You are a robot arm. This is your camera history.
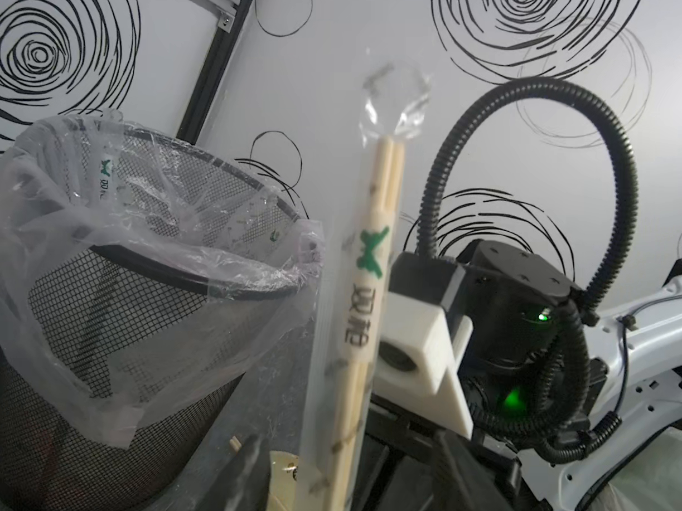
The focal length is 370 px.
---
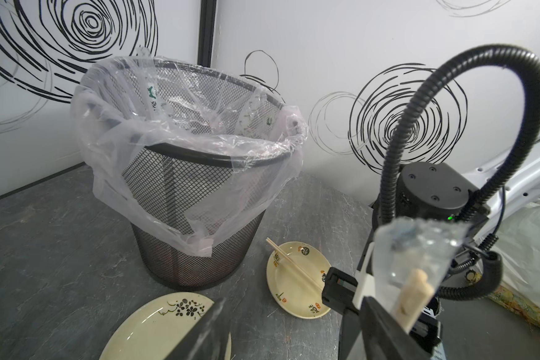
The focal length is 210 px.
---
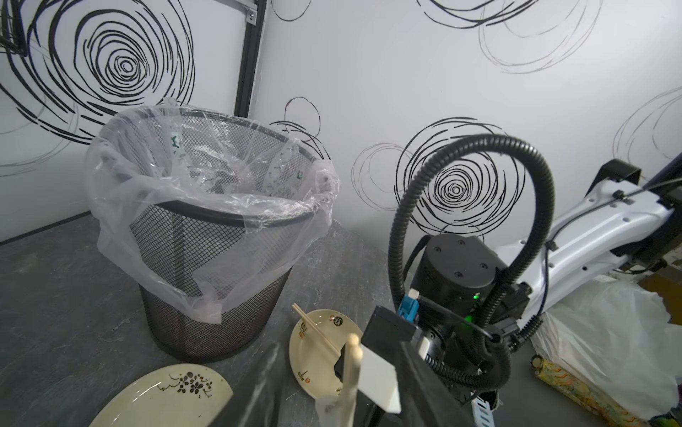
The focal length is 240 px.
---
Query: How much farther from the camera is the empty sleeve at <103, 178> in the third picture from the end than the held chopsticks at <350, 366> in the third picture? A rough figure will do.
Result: 24 centimetres
